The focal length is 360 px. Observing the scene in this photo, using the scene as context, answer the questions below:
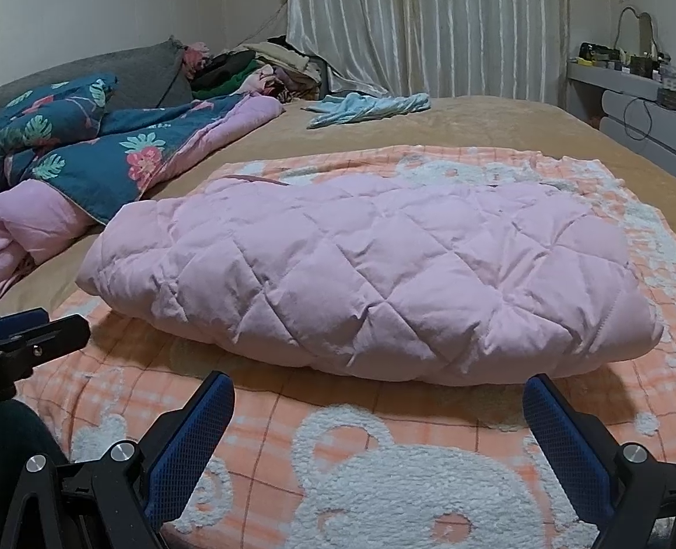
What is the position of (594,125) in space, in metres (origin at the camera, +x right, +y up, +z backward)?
(2.012, 1.222, -2.141)

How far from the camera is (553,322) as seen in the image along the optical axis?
8.20 inches

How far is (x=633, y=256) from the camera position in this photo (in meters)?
0.363

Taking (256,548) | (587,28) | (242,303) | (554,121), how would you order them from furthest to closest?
1. (587,28)
2. (554,121)
3. (242,303)
4. (256,548)

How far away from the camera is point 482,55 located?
2.240 meters

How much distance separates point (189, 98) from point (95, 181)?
1.629 metres

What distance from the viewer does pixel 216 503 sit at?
228 millimetres

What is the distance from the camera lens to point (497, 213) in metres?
0.322

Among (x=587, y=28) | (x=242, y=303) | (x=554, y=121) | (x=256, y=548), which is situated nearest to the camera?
(x=256, y=548)

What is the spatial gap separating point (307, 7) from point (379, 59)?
75.1 cm

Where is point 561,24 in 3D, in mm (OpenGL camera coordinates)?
(1704, 2030, -1899)

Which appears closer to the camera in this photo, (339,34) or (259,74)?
(259,74)

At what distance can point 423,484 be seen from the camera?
0.213 metres

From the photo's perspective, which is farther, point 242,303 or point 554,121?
point 554,121

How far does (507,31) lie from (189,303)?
295.8 centimetres

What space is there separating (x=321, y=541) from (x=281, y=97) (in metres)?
2.306

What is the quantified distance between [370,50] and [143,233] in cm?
271.5

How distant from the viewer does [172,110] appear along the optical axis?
122.2 cm

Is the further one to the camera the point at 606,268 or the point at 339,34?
the point at 339,34

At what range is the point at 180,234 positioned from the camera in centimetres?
36.7

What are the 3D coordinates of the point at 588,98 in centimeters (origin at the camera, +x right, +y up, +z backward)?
(199.7, 146.7, -212.5)

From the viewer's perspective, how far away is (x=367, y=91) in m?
2.452

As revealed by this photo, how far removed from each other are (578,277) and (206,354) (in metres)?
0.343
